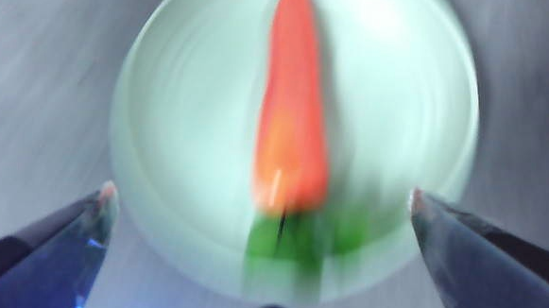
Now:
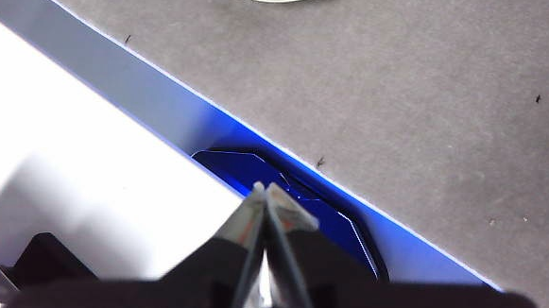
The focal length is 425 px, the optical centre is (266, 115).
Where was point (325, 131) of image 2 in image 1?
out of view
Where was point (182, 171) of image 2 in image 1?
out of view
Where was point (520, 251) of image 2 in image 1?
out of view
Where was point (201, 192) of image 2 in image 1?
out of view
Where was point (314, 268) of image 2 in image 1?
on the gripper
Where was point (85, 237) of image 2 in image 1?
out of view
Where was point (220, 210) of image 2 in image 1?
out of view
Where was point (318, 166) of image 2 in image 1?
out of view
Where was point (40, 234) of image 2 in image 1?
out of view
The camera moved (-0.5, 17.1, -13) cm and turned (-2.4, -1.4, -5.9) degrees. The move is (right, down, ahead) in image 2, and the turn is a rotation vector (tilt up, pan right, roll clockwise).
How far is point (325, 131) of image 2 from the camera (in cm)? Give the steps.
Same point in image 1: out of view, so can't triangulate
Depth by eye ≈ 34.5 cm
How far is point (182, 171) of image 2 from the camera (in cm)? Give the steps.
Same point in image 1: out of view, so can't triangulate
Depth by eye ≈ 37.1 cm
